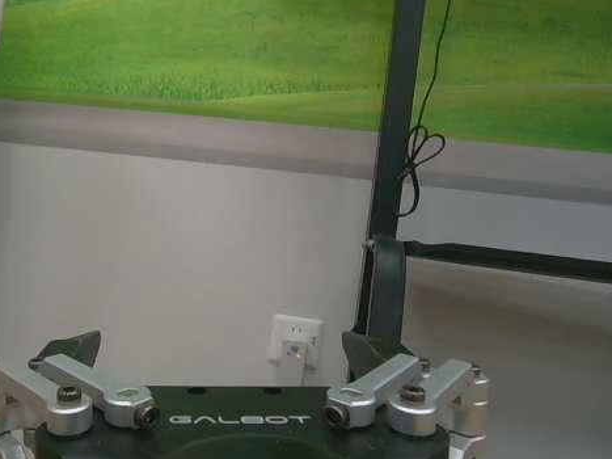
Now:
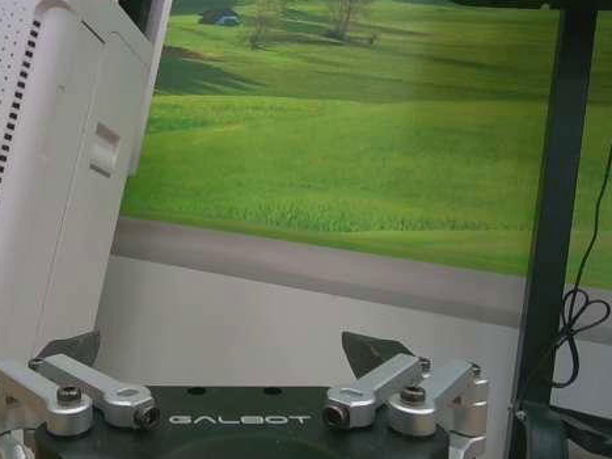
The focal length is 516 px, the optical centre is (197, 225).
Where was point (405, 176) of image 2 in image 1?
[272, 40]
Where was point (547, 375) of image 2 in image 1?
[393, 208]
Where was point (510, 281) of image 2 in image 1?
[366, 136]
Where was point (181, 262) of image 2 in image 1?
[52, 142]
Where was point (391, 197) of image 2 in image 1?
[259, 62]
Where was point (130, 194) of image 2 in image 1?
out of view
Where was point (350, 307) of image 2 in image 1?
[223, 173]
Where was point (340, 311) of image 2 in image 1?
[213, 178]
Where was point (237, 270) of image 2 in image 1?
[111, 146]
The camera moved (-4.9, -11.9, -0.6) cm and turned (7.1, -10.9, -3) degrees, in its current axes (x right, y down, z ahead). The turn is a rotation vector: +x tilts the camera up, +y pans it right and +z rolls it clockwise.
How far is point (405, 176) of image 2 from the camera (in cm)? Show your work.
In image 1: (272, 40)
Lens distortion: small
With the camera's turn undone = (272, 40) rotated by (-7.1, 10.9, 3) degrees = (380, 109)
Disparity in y = 109 - 176 = -67 px
Pixels from centre = 109 - 225 = -116 px
Depth = (focal length × move down - pixels from centre × move ahead) / disparity = (516 × (-11.9) - (-116) × (-0.6)) / (-67) = (-6140.4 - 69.6) / (-67) = -6210 / (-67) = 92.7 cm
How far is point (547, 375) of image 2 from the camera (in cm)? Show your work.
In image 1: (393, 208)
Lens distortion: small
With the camera's turn undone = (393, 208) rotated by (-7.1, 10.9, 3) degrees = (516, 288)
Disparity in y = 288 - 375 = -87 px
Pixels from centre = 288 - 225 = 63 px
Depth = (focal length × move down - pixels from centre × move ahead) / disparity = (516 × (-11.9) - 63 × (-0.6)) / (-87) = (-6140.4 - (-37.8)) / (-87) = -6102.6 / (-87) = 70.1 cm
